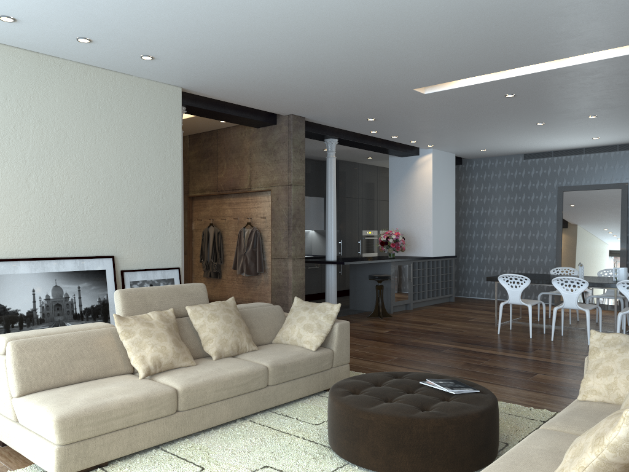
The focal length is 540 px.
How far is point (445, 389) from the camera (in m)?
3.47
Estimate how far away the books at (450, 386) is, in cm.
349.6
